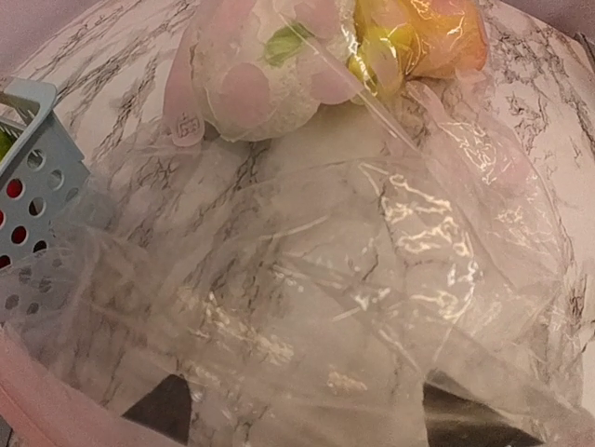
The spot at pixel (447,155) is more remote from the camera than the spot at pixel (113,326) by 1.6 inches.
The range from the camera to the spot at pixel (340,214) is 6.3 inches.
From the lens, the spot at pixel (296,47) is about 4.8 inches away.
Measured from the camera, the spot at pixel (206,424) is 4.6 inches away.
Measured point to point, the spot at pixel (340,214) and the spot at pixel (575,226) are 6.3 inches apart.
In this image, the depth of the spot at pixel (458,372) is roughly 4.9 inches.
